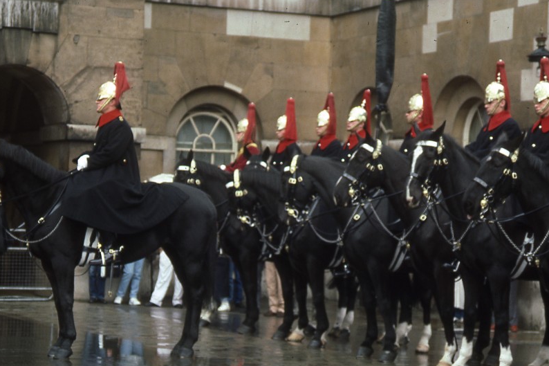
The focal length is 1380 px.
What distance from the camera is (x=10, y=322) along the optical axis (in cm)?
1690

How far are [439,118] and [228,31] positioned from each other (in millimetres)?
4374

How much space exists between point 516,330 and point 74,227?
731 cm

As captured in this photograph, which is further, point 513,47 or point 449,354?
point 513,47

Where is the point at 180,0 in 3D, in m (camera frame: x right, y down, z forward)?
(-1.58, -3.08, 23.27)

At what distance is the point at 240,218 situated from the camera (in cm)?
1690

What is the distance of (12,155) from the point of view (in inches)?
536

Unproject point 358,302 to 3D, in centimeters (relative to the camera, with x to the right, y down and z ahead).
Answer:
(136, 193, 2229)

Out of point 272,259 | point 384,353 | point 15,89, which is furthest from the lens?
point 15,89

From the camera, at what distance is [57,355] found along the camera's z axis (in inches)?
522

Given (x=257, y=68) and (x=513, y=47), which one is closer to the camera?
(x=513, y=47)

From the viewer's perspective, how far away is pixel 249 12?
23.8m

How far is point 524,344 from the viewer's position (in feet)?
54.8

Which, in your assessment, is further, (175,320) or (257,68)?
(257,68)

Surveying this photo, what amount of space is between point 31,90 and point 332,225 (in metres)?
7.42

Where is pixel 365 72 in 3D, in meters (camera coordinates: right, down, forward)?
(1.53, -1.87, 23.35)

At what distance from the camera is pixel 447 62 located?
21270 millimetres

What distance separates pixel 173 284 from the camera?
22.9 meters

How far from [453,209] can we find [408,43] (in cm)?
944

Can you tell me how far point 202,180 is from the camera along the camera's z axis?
57.3 ft

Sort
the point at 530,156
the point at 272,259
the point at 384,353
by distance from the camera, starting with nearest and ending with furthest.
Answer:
the point at 530,156 → the point at 384,353 → the point at 272,259

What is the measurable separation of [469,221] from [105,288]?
9.76 m

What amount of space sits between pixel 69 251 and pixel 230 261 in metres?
7.51
